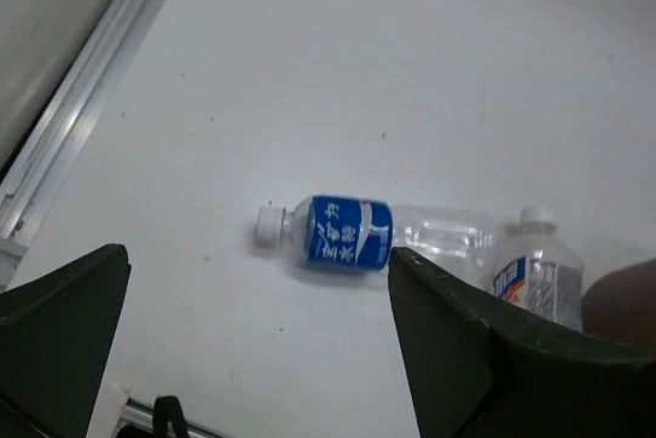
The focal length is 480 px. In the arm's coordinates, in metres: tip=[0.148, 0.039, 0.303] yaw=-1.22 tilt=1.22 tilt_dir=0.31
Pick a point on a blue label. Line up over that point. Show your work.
Blue label: pixel (349, 229)
Going straight down, the gripper lands at: (229, 330)
Gap right in the image ≈ 0.094 m
Gap up in the image ≈ 0.077 m
Image right, in the arm's axes = (cos(yaw), sin(yaw)) = (cos(-1.22), sin(-1.22)) = (0.344, -0.939)
Image up, in the arm's axes = (-sin(yaw), cos(yaw)) = (0.939, 0.344)
Move = gap right * image right + gap up * image up = 0.094 * (0.344, -0.939) + 0.077 * (0.939, 0.344) = (0.105, -0.062) m
Goal = tip + move = (0.148, 0.039) + (0.105, -0.062) = (0.253, -0.023) m
Distance to move = sqrt(0.105^2 + (-0.062)^2) = 0.122 m
Lined up to begin with (within 0.02 m)? 0.122 >= 0.02, so no
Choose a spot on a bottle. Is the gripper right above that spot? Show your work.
Bottle: pixel (538, 278)
Going straight down, the gripper lands at: (229, 330)
Gap right in the image ≈ 0.255 m
Gap up in the image ≈ 0.040 m
Image right, in the arm's axes = (cos(yaw), sin(yaw)) = (cos(-1.22), sin(-1.22)) = (0.344, -0.939)
Image up, in the arm's axes = (-sin(yaw), cos(yaw)) = (0.939, 0.344)
Move = gap right * image right + gap up * image up = 0.255 * (0.344, -0.939) + 0.040 * (0.939, 0.344) = (0.125, -0.226) m
Goal = tip + move = (0.148, 0.039) + (0.125, -0.226) = (0.273, -0.187) m
Distance to move = sqrt(0.125^2 + (-0.226)^2) = 0.258 m
Lined up (within 0.02 m)? 0.258 >= 0.02, so no
